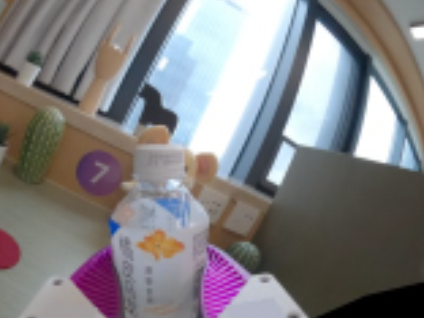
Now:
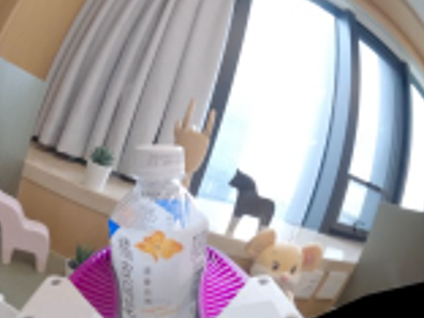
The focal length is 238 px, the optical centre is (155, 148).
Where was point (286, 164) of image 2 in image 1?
[217, 113]
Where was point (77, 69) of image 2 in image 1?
[34, 0]
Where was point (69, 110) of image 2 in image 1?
[21, 32]
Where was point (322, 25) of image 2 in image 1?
[278, 0]
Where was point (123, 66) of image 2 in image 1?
[73, 0]
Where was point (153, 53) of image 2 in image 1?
out of view
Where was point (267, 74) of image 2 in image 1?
[210, 29]
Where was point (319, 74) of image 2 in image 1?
[265, 40]
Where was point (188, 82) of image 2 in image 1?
[127, 19]
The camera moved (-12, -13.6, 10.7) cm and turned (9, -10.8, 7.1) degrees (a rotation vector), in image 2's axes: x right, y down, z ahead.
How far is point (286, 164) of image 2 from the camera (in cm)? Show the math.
Match in image 1: (217, 113)
Lens distortion: too large to triangulate
Estimated depth ≈ 109.8 cm
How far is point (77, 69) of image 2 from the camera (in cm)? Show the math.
Match in image 1: (34, 0)
Lens distortion: too large to triangulate
Estimated depth ≈ 78.0 cm
